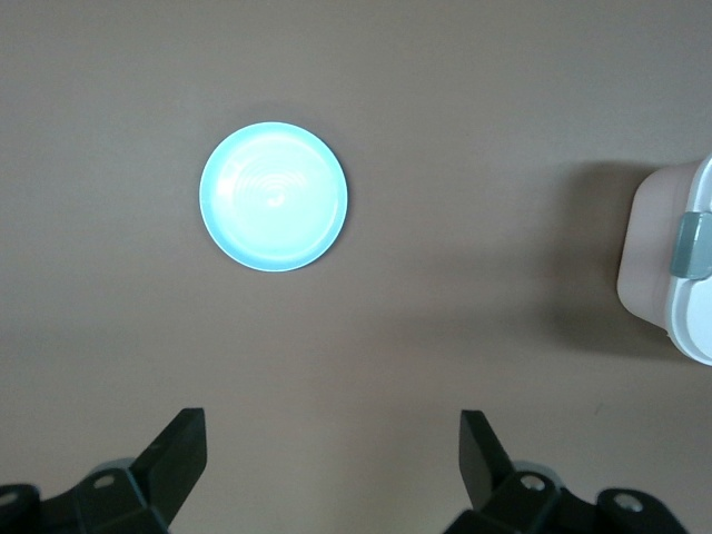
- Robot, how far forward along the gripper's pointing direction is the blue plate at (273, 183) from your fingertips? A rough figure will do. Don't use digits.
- forty centimetres
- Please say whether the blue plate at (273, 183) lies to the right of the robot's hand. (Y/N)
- N
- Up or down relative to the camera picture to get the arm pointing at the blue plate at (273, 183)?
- up
